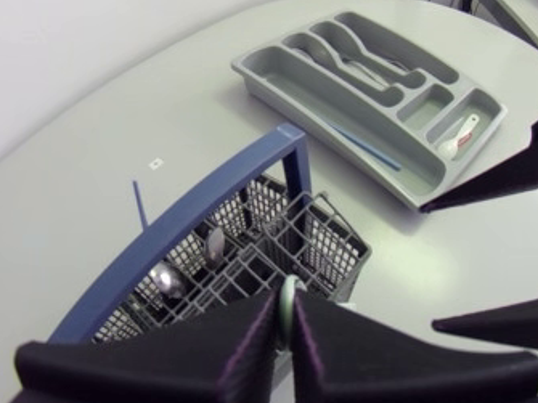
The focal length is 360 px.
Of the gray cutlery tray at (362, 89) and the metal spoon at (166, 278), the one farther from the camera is the gray cutlery tray.
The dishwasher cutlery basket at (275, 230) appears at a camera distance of 28.4 centimeters.
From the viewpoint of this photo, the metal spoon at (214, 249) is 26.0 centimeters away.
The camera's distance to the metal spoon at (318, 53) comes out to 57.6 centimeters.
